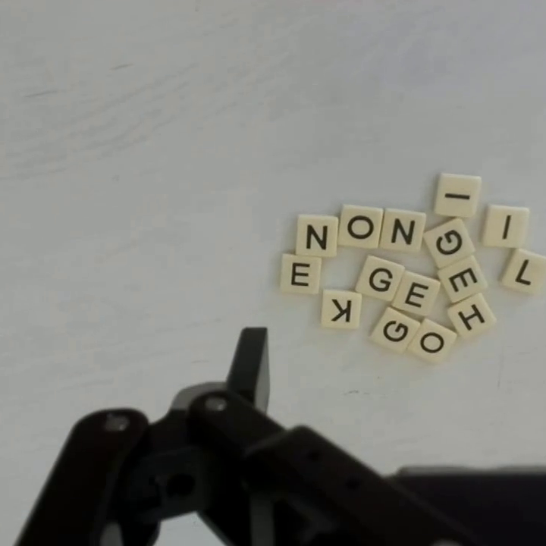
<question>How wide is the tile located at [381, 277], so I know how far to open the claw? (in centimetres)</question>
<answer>Around 1.9 centimetres.</answer>
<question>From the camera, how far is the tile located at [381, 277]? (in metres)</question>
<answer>Around 0.262 metres.</answer>
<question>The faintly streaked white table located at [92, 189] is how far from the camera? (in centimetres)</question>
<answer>Around 25.3 centimetres.</answer>
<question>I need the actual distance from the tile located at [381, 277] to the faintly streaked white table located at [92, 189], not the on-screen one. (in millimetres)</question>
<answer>Around 138 millimetres.</answer>
